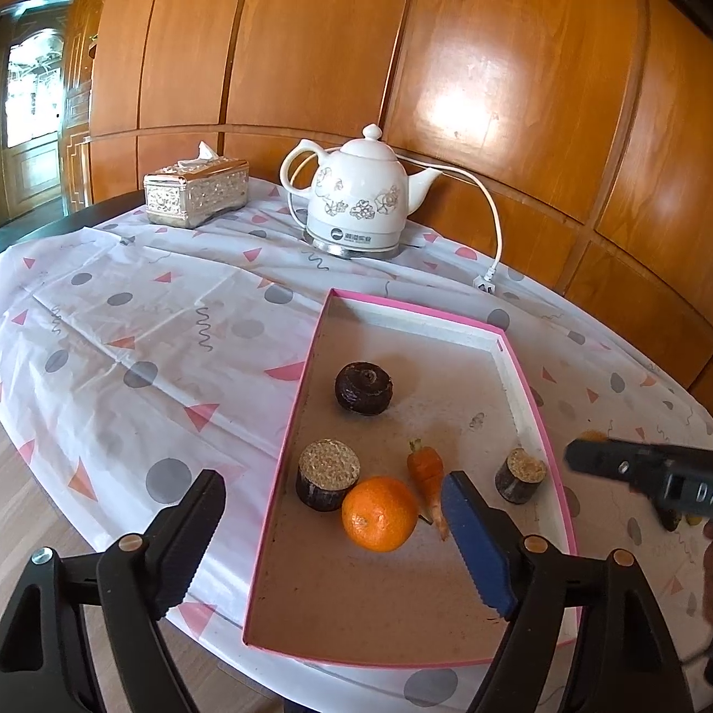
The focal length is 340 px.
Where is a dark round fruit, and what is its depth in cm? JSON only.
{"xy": [364, 386], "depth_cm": 23.7}
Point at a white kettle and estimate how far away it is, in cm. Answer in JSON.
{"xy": [362, 202], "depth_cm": 40.5}
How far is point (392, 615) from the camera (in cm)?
14.8
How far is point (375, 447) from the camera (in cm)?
22.9
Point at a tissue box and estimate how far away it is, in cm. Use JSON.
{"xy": [194, 192], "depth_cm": 45.0}
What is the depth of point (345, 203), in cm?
40.9
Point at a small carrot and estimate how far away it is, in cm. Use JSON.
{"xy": [426, 477], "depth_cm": 19.9}
